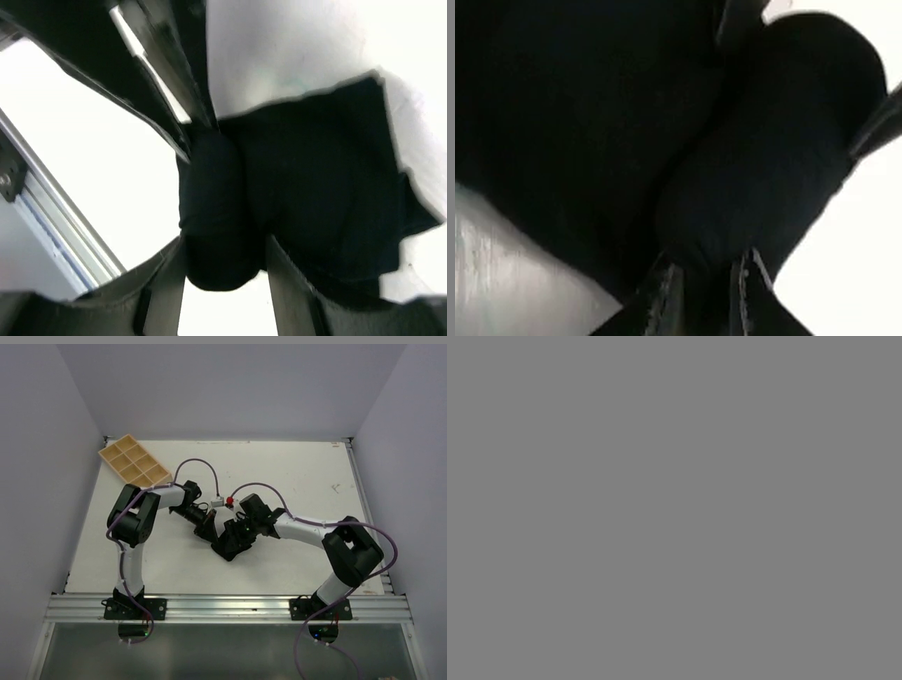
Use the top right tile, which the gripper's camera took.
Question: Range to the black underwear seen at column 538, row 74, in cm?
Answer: 14.6 cm

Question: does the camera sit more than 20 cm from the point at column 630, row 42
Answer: no

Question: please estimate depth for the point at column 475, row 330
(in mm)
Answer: 140 mm

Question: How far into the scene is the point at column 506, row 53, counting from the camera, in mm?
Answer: 144 mm

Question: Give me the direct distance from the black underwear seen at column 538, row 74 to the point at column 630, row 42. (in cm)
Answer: 2.5 cm

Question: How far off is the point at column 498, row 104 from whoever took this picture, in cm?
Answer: 14.3 cm

